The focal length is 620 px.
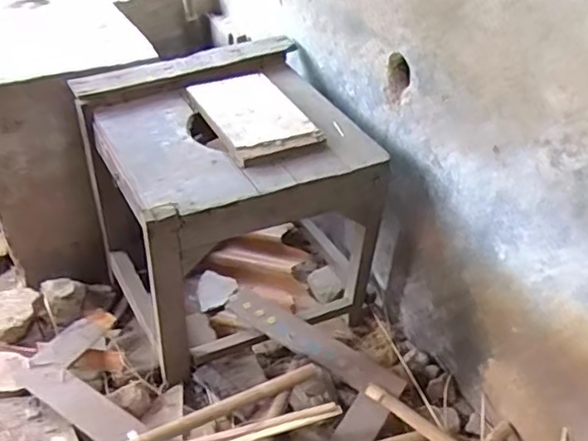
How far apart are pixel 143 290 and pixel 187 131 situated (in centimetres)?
41.5

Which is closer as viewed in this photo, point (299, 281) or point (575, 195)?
point (575, 195)

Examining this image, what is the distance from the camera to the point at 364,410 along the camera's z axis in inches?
43.31

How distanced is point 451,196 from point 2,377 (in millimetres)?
863

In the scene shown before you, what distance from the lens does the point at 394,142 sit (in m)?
1.121

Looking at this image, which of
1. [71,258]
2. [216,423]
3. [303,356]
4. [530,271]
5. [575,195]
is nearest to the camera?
[575,195]

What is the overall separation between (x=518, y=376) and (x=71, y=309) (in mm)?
891

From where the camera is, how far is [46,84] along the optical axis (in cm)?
111.3

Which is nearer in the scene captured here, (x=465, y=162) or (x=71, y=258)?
(x=465, y=162)

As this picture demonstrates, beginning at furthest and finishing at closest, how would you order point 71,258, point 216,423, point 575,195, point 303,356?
point 71,258 > point 303,356 > point 216,423 > point 575,195

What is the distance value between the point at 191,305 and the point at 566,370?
2.567ft

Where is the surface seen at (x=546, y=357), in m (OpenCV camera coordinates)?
(0.400, 0.217, 0.959)

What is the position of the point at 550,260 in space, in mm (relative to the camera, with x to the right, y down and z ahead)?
(373, 59, 883)

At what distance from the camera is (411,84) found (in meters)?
1.048

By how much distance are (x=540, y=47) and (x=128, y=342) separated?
89.5 cm

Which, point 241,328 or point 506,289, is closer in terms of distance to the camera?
point 506,289

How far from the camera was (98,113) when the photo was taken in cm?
112.5

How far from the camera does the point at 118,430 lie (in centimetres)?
108.2

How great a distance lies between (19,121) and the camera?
118.1 centimetres

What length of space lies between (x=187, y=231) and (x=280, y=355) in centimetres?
43.0

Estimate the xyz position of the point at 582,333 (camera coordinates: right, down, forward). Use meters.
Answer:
(0.417, 0.164, 0.874)

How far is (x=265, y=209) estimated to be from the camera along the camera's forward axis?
986mm

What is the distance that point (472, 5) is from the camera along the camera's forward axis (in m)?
0.869
